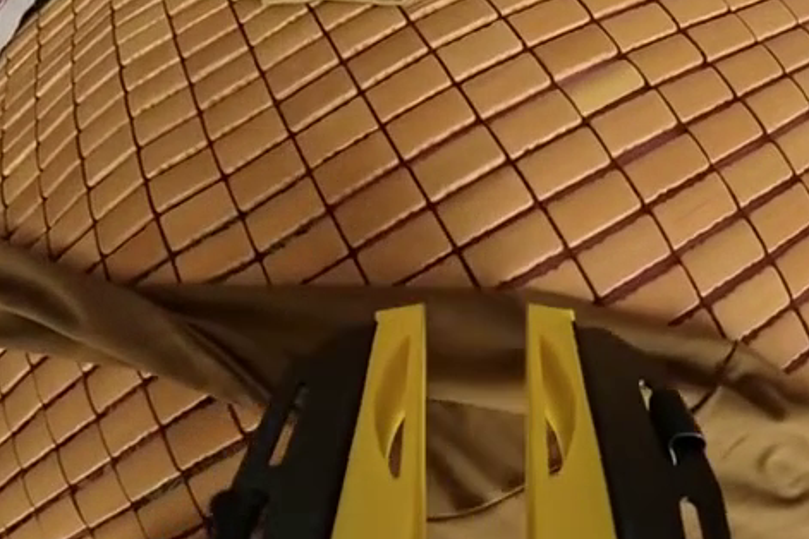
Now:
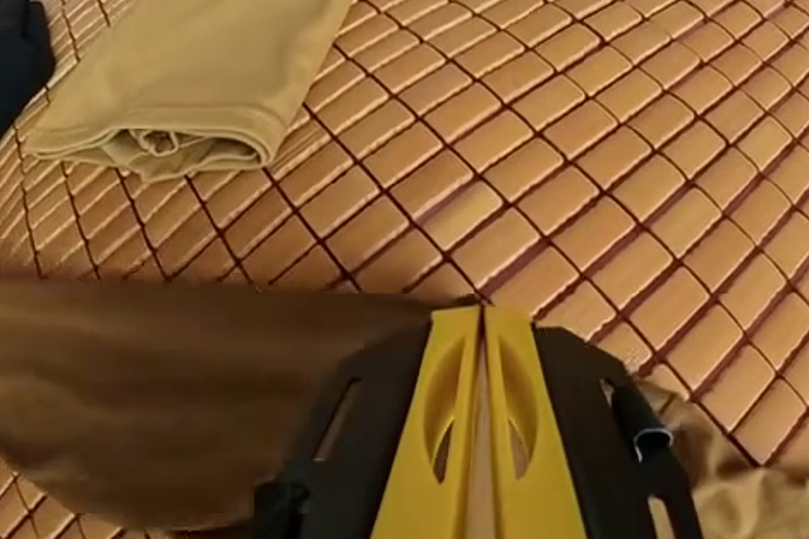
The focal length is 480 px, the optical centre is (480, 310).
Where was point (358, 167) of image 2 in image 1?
[502, 22]
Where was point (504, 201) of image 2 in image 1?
[645, 83]
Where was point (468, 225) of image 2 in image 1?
[608, 98]
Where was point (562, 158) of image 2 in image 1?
[702, 59]
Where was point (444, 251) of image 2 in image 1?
[583, 115]
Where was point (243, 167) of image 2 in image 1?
[377, 2]
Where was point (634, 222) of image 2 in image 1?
[762, 131]
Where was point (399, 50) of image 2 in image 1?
out of view
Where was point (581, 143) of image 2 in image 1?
[720, 49]
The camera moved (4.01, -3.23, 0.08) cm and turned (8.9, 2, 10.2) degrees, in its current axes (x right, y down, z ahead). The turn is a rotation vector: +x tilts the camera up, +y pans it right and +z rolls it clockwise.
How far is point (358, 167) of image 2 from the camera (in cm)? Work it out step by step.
Match in image 1: (502, 22)
Lens distortion: too large to triangulate
Depth by eye ≈ 21.9 cm
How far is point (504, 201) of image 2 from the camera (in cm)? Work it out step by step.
Match in image 1: (645, 83)
Lens distortion: too large to triangulate
Depth by eye ≈ 21.1 cm
